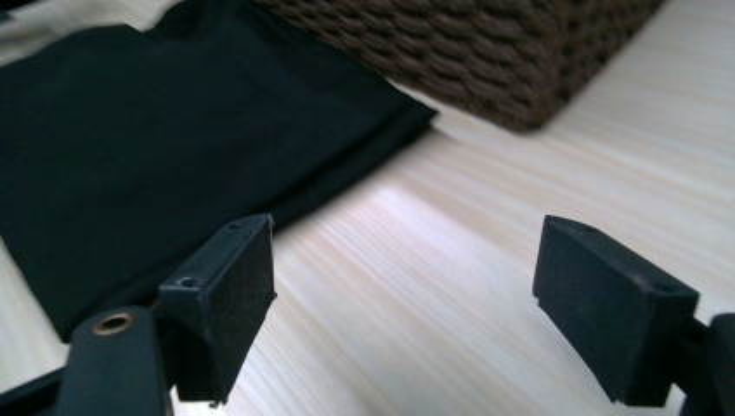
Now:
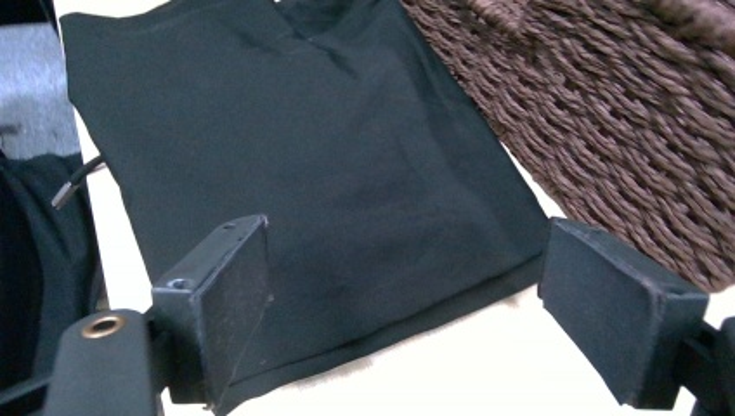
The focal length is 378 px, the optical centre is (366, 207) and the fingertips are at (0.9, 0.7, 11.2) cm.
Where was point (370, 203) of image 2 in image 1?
[228, 117]
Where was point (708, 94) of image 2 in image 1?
out of view
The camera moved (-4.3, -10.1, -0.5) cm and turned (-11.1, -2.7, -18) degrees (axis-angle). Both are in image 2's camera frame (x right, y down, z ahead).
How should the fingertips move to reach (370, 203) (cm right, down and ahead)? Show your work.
Same point in image 1: (228, 117)
Lens distortion: small
Corrected for the turn = (228, 117) rotated by (11.1, 2.7, 18) degrees = (286, -1)
Shift in y = -1 - 203 = -204 px
Pixels from centre = -1 - 207 = -208 px
Depth = (focal length * move down - pixels from centre * move ahead) / shift = (378 * (-10.1) - (-208) * (-0.5)) / (-204) = (-3817.8 - 104) / (-204) = -3921.8 / (-204) = 19.2 cm
Right of the camera = (x - centre x) * depth / focal length = (370 - 366) * 19.2 / 378 = 0.2 cm
Down from the camera = (y - centre y) * depth / focal length = (203 - 207) * 19.2 / 378 = -0.2 cm
Offset = (right, down, depth) - fingertips = (0.2, -0.2, 19.2) - (0.9, 0.7, 11.2) = (-0.7, -0.9, 8.0) cm
Between the fingers? no
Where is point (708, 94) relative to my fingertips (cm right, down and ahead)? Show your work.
Same point in image 1: out of view, so can't triangulate
Depth ~ 13.3 cm
Right of the camera = (x - centre x) * depth / focal length = (708 - 366) * 13.3 / 378 = 12.0 cm
Down from the camera = (y - centre y) * depth / focal length = (94 - 207) * 13.3 / 378 = -4.0 cm
Offset = (right, down, depth) - fingertips = (12.0, -4.0, 13.3) - (0.9, 0.7, 11.2) = (11.1, -4.7, 2.1) cm
Between the fingers? no
